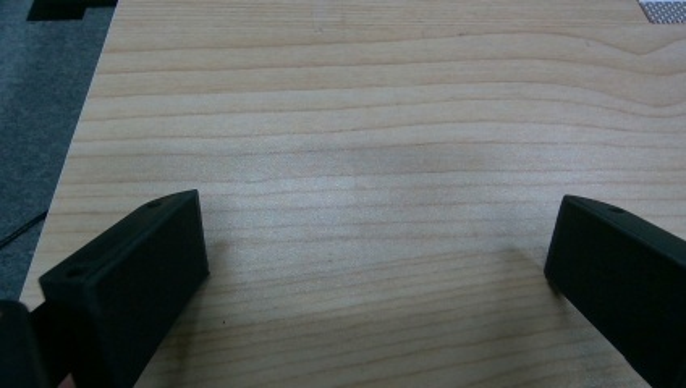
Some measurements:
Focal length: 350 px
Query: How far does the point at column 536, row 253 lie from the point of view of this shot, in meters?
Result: around 0.099 m
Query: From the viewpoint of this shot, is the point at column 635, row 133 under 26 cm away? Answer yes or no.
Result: yes
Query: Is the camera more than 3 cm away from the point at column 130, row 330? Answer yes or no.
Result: yes
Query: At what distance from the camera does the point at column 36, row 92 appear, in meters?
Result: around 0.777 m
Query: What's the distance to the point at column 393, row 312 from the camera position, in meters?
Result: around 0.092 m
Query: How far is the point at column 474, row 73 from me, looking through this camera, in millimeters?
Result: around 127 mm
